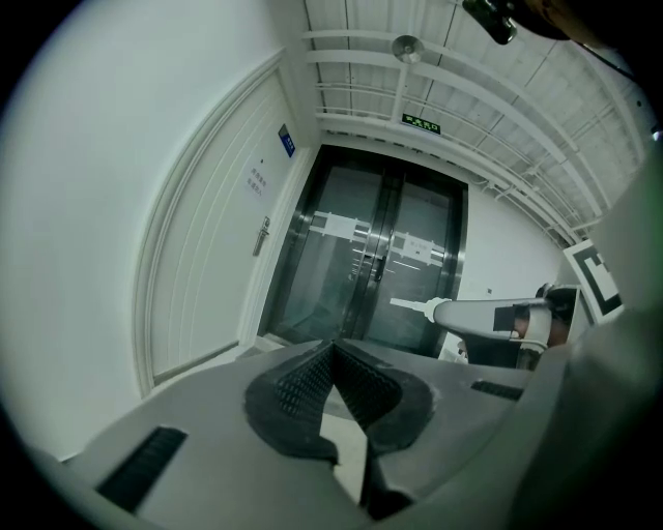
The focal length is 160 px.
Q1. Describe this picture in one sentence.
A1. A fisheye view past dark gripper fingers shows a white door on the left, dark-framed glass double doors ahead, and a white ceiling with exposed beams and pipes.

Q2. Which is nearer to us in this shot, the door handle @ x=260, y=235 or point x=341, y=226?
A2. The door handle @ x=260, y=235

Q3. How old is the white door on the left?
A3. The photo doesn't show how old the door is.

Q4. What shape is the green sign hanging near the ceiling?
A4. It is rectangular.

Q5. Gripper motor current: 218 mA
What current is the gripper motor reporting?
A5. The gripper motor current is 218 mA.

